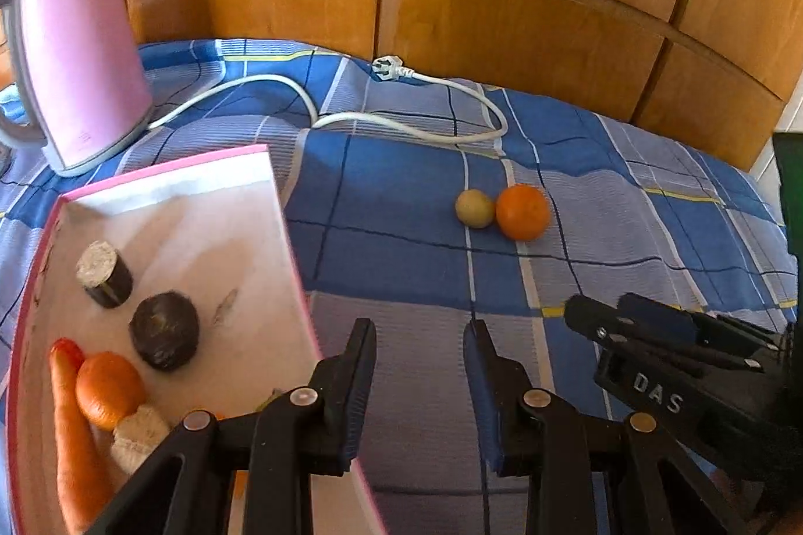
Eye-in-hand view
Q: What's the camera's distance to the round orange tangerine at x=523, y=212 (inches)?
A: 9.2 in
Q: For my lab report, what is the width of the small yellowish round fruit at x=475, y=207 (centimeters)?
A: 2.8 cm
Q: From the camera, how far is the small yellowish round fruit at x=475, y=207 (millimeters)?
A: 245 mm
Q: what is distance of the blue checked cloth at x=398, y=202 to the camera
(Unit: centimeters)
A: 25.7 cm
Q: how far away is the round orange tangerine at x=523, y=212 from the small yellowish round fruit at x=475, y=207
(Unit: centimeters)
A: 3.4 cm
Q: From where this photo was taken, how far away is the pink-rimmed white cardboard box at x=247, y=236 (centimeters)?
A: 21.0 cm
